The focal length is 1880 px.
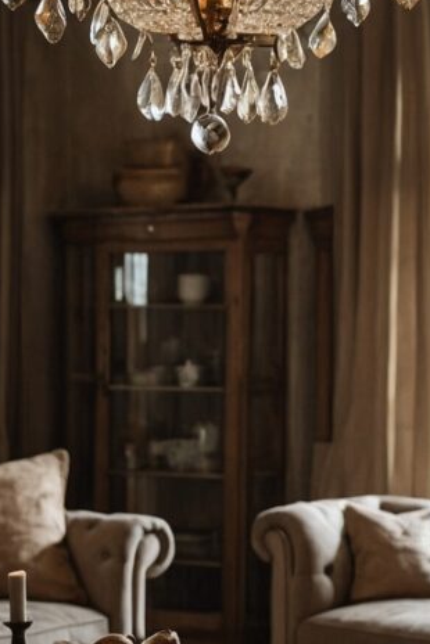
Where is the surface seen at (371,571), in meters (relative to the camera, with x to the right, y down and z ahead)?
(0.55, 0.87, 6.63)

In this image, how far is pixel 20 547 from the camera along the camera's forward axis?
653cm

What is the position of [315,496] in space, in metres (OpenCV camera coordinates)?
(0.42, 0.72, 7.86)

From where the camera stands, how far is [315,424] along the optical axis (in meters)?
7.98

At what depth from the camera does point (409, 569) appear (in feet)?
21.8

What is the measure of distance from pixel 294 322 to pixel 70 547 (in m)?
1.78

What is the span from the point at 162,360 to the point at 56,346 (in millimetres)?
798

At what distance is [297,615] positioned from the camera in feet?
21.3

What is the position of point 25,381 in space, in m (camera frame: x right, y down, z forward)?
(-0.86, 0.27, 8.57)

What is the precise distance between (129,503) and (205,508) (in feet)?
1.23

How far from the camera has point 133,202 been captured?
8252 mm

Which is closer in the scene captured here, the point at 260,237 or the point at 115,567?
the point at 115,567

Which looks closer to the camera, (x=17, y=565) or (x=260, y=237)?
(x=17, y=565)

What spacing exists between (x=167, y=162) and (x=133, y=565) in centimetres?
223

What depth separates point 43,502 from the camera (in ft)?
22.0

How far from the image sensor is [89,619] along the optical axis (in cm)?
643

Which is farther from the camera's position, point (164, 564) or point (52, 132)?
point (52, 132)

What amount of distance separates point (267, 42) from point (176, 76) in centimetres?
29

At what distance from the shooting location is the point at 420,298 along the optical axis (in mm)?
7473

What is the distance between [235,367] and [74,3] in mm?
3927

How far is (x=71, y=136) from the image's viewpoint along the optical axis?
28.9 ft
